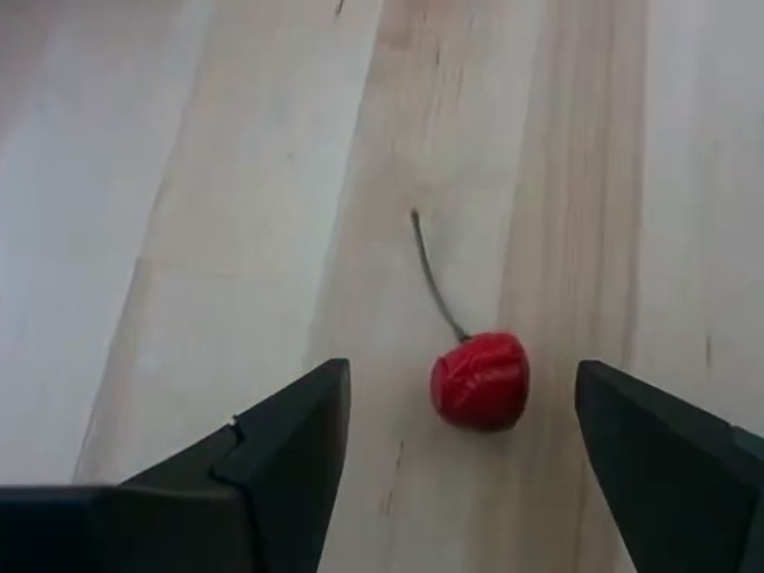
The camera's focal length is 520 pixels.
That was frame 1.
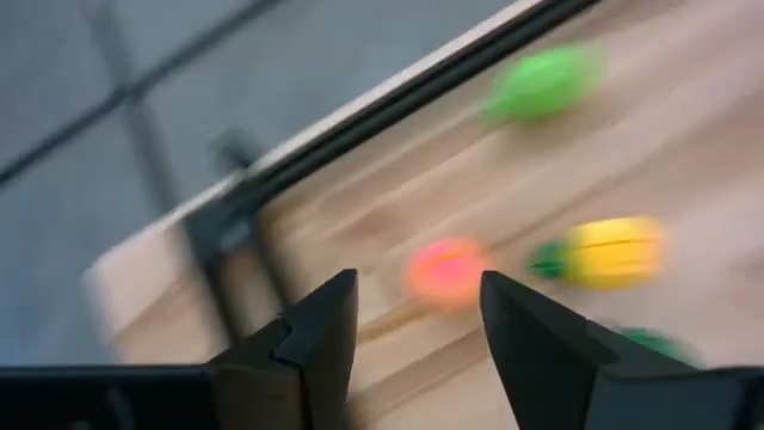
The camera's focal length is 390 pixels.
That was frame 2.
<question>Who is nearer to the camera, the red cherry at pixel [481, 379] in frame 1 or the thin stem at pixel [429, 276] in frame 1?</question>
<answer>The red cherry, it seems.</answer>
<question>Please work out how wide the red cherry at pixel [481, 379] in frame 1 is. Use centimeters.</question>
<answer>roughly 2 cm</answer>
